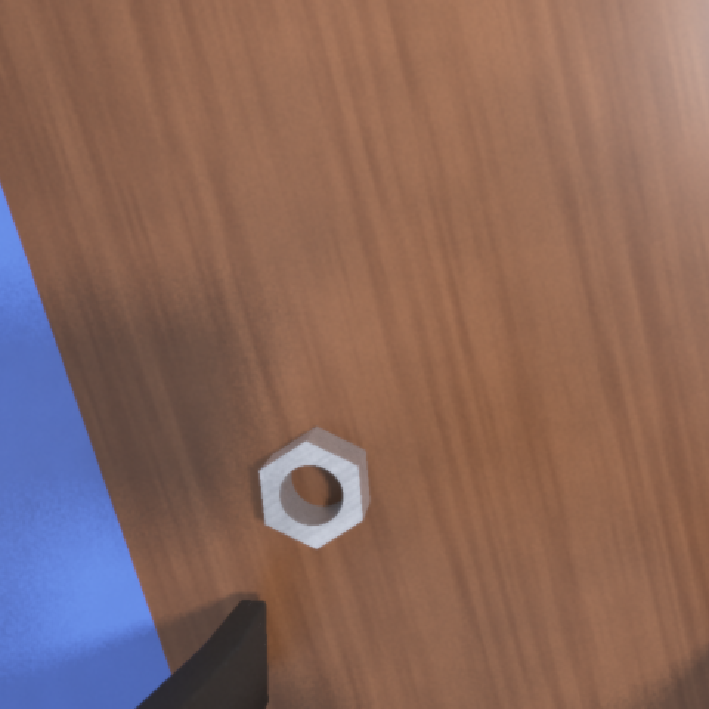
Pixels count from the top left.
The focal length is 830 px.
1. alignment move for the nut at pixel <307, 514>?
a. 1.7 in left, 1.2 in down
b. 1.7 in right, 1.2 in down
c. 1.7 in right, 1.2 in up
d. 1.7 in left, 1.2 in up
d
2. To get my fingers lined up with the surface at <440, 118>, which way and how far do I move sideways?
0.7 in left
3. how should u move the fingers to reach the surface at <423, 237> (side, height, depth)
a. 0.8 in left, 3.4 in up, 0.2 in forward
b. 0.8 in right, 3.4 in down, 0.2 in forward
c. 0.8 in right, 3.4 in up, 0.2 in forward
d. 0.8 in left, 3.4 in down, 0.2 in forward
a
